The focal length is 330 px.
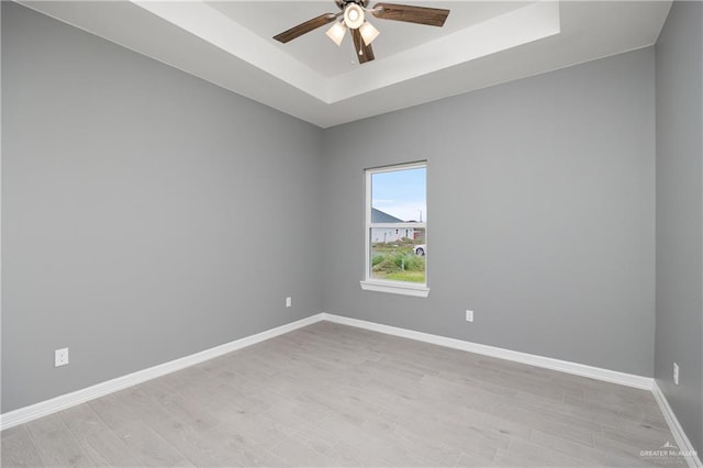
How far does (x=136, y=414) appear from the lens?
2.21 m

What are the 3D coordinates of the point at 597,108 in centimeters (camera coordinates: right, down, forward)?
(206, -106, 276)

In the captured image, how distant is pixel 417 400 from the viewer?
7.93 ft

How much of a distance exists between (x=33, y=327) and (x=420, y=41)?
374cm

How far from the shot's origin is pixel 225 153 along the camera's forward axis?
11.1ft

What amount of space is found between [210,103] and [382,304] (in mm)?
2903

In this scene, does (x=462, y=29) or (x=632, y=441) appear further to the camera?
(x=462, y=29)

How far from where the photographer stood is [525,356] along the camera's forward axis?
3078mm

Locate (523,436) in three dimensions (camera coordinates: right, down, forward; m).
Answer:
(1.04, 1.22, 1.98)

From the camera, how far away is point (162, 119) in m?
2.86

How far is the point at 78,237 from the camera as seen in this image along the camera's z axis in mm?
2373

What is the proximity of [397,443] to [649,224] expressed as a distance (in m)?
2.50

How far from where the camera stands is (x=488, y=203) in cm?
330

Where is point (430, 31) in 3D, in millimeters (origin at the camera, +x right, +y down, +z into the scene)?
(688, -1777, 2887)

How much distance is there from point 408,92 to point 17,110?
3.12 metres

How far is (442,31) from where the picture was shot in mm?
2879

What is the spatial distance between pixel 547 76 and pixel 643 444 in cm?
286

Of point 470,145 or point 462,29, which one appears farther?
point 470,145

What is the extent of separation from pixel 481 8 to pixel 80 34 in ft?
9.88

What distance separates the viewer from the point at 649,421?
6.98 ft

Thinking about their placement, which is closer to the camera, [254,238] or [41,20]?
[41,20]

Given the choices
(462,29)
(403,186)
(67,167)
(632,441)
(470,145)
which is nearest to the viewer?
(632,441)

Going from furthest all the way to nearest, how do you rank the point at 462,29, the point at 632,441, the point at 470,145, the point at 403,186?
the point at 403,186 > the point at 470,145 > the point at 462,29 > the point at 632,441
